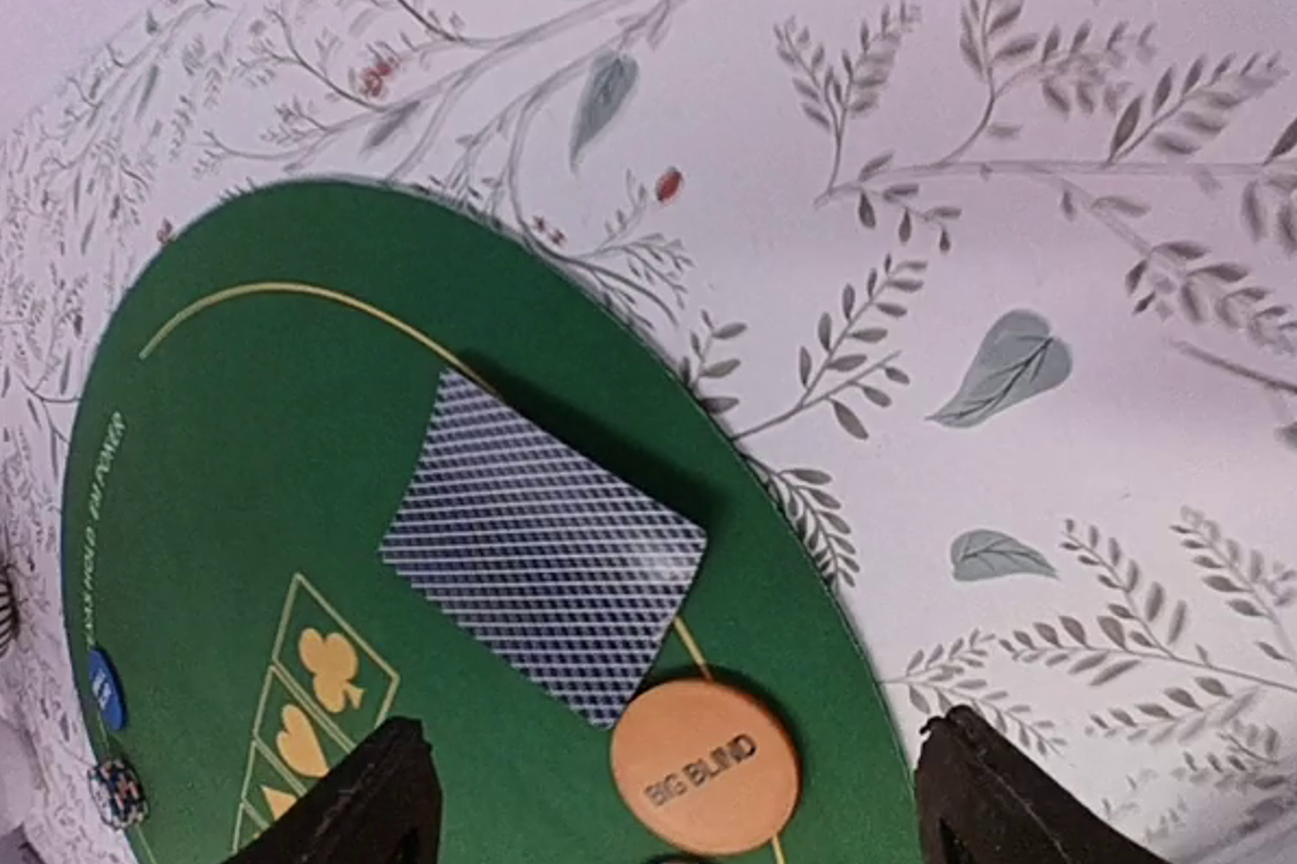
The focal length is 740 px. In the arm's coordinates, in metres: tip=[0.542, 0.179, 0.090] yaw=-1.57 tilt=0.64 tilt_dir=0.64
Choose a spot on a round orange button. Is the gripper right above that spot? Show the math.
Round orange button: at (703, 762)
Spot straight below the gripper: (803, 627)
Gap right in the picture ≈ -0.024 m
Gap up in the picture ≈ -0.036 m
Picture right, in the arm's axes = (cos(yaw), sin(yaw)) = (cos(-1.57), sin(-1.57)) = (0.001, -1.000)
Picture up, in the arm's axes = (-sin(yaw), cos(yaw)) = (1.000, 0.001)
Move = gap right × picture right + gap up × picture up = -0.024 × (0.001, -1.000) + (-0.036) × (1.000, 0.001) = (-0.036, 0.024) m
Target = tip + move = (0.542, 0.179) + (-0.036, 0.024) = (0.506, 0.203) m
Distance to move = √((-0.036)² + 0.024²) = 0.043 m
Lined up (within 0.02 m)? 0.043 ≥ 0.02, so no
